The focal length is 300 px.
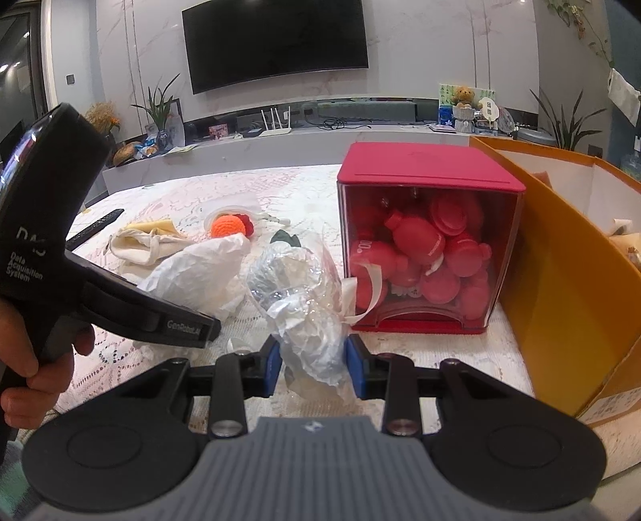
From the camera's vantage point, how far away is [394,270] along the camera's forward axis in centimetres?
18.8

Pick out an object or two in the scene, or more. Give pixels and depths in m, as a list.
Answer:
- red box (429, 241): 0.173 m
- orange carton (561, 281): 0.129 m

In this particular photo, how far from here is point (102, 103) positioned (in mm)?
1755

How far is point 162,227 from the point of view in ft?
1.084

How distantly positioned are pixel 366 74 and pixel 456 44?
62.0 centimetres

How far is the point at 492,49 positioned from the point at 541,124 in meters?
0.581

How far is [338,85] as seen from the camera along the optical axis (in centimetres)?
160.6

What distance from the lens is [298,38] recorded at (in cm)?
138.2

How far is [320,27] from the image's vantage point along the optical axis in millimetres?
1324

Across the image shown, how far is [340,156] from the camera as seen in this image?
163.9 cm

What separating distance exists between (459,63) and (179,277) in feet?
6.461

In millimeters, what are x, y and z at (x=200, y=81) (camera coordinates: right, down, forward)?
(-770, -1270, 1621)

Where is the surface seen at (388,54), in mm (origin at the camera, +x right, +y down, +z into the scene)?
(438, -1299, 1419)

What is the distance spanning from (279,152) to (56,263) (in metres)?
1.742

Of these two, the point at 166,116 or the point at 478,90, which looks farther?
the point at 166,116

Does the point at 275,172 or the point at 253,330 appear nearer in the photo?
the point at 253,330

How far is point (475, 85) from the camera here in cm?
140.2

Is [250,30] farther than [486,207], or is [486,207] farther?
[250,30]
